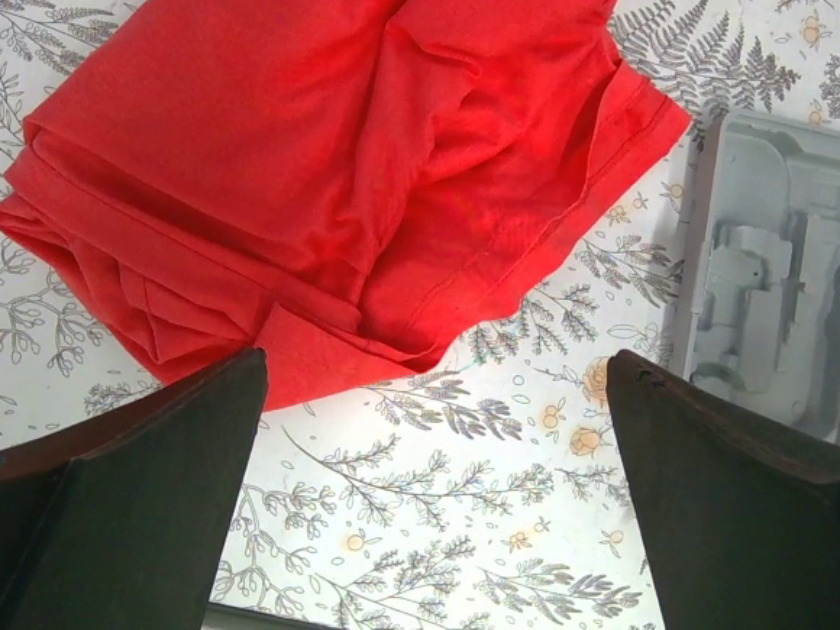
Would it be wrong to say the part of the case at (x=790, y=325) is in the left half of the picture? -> yes
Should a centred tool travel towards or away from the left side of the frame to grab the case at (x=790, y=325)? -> away from
